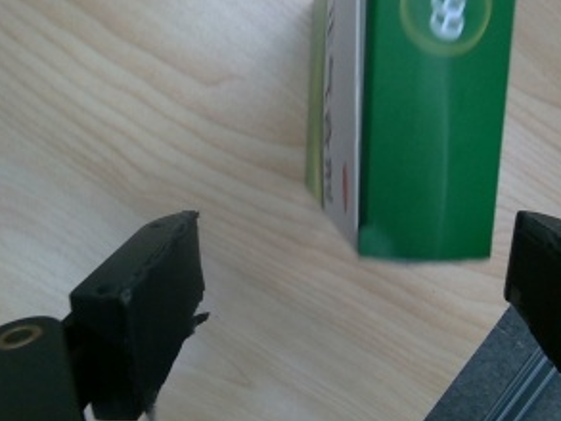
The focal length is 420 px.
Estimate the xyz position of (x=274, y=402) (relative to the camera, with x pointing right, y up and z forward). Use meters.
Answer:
(-0.003, -0.108, 0.235)

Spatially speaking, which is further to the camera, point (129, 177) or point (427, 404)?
point (427, 404)

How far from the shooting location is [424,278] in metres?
0.227

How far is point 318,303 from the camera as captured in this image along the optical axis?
22.7cm

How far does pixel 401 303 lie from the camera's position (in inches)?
9.00

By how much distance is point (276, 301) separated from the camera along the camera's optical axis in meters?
0.226

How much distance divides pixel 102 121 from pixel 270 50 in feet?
0.289

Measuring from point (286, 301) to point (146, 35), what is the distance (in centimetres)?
14.9

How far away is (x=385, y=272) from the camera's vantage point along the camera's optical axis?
22.5 cm

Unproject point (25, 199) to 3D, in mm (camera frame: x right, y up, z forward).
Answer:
(-122, 5, 213)

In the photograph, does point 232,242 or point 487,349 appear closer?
point 232,242

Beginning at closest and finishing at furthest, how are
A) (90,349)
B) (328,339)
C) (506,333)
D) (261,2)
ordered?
(90,349), (261,2), (328,339), (506,333)

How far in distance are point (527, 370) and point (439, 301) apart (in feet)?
3.322

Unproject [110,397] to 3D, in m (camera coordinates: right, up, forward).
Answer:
(-0.028, -0.031, 0.072)

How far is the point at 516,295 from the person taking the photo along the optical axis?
90 millimetres

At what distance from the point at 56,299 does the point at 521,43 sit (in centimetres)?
27.5

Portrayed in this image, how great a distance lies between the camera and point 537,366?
1.004 metres

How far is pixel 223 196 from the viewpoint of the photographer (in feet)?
0.708

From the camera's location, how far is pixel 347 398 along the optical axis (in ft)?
0.775

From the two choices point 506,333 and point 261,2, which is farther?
point 506,333

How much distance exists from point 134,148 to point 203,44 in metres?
0.060

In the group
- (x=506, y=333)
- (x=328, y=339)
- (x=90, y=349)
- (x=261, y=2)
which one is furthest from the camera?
(x=506, y=333)

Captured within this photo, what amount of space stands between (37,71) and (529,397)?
1.246 m
